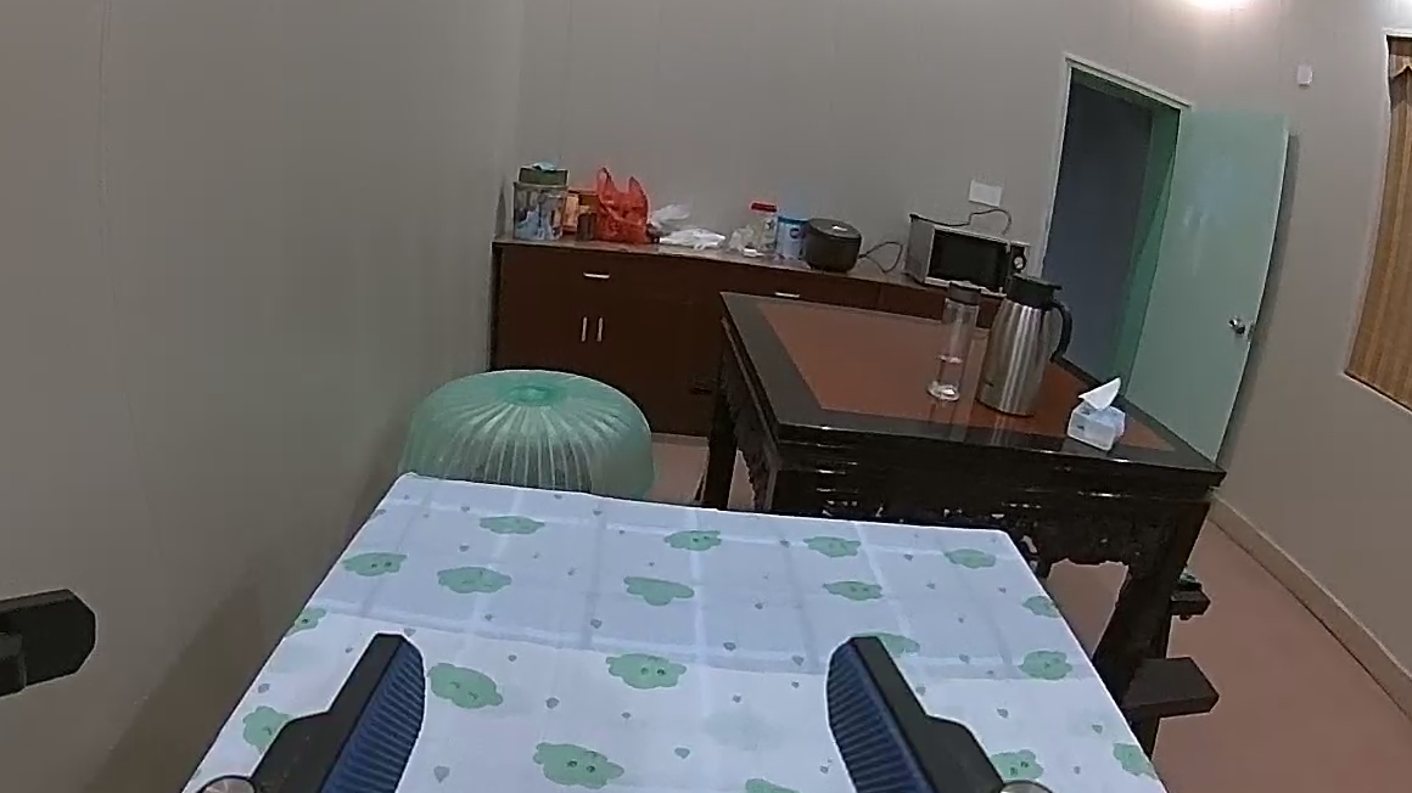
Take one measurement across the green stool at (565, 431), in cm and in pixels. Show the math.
Physical size ≈ 50.7 cm
Edge pixels: (414, 415), (650, 441)
Apparent size = √((650 − 414)² + (441 − 415)²) = 237 px
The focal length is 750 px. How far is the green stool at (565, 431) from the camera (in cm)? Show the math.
Depth = focal length × physical size / apparent size = 750 × 50.7 / 237 = 160.4 cm
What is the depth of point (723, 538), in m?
0.850
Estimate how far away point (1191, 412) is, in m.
2.869
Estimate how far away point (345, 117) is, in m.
1.197
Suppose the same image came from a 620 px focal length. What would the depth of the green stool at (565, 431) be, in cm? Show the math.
Depth = focal length × physical size / apparent size = 620 × 50.7 / 237 = 132.6 cm
